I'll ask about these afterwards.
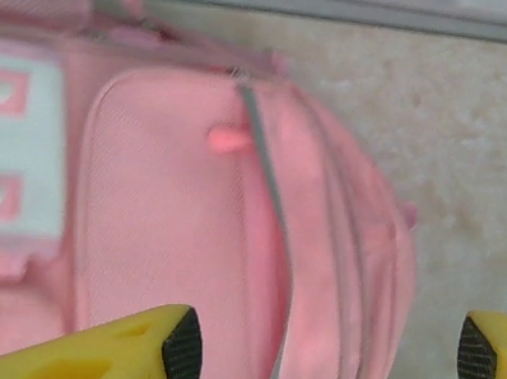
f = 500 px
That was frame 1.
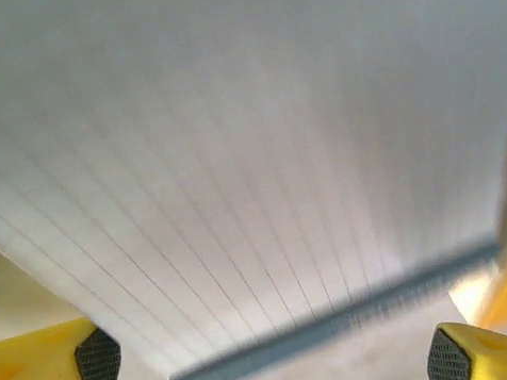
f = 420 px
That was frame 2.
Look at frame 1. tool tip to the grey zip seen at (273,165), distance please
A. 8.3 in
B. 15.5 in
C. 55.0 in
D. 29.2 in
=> A
